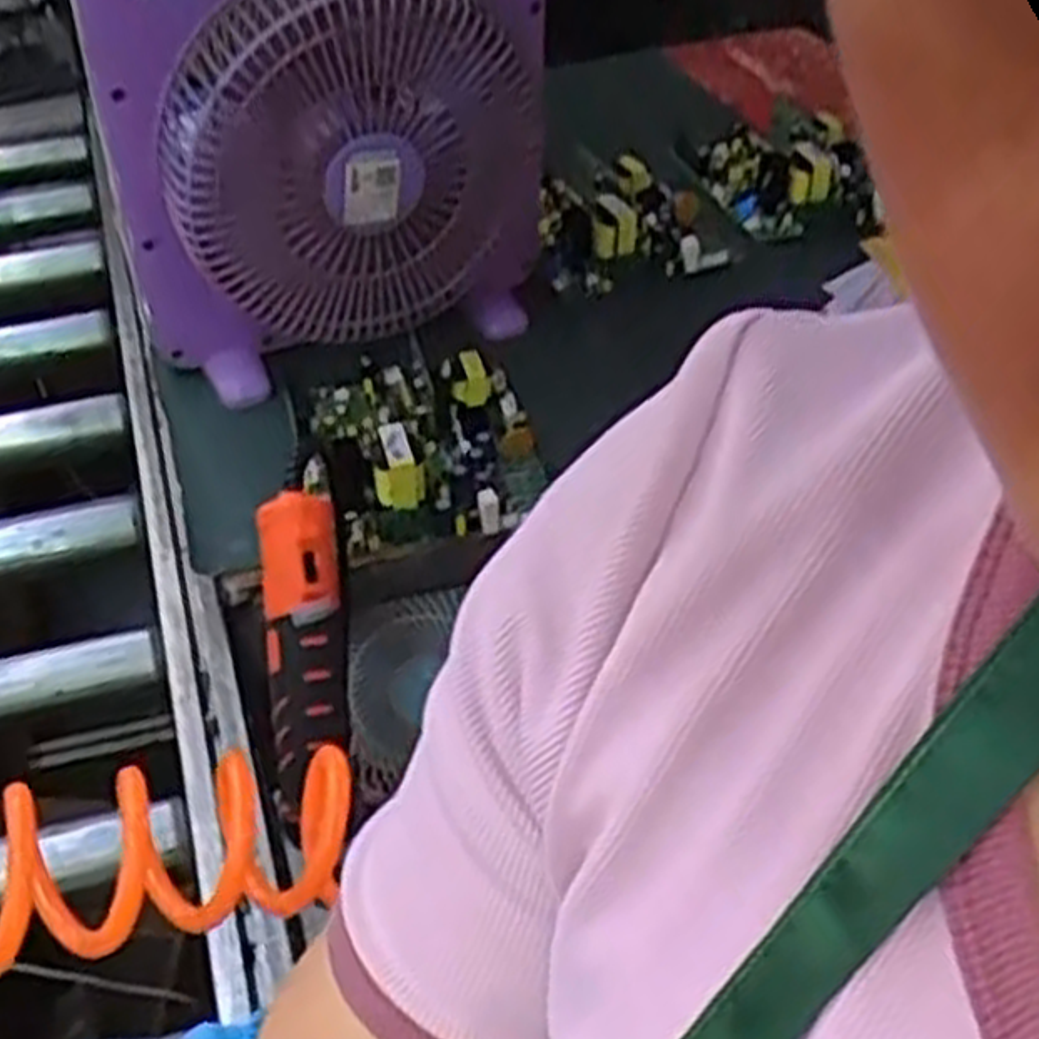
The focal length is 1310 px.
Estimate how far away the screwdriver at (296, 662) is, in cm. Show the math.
Opposite edges: (273, 495), (296, 838)
Real span across the view ≈ 18.8 cm
Span in the image = √((296 - 273)² + (838 - 495)²) = 344 px
Depth = focal length · real span / span in the image = 1310 · 18.8 / 344 = 71.6 cm
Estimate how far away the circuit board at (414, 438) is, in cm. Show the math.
Opposite edges: (332, 486), (530, 422)
Real span across the view ≈ 14.1 cm
Span in the image = √((530 - 332)² + (486 - 422)²) = 208 px
Depth = focal length · real span / span in the image = 1310 · 14.1 / 208 = 88.8 cm
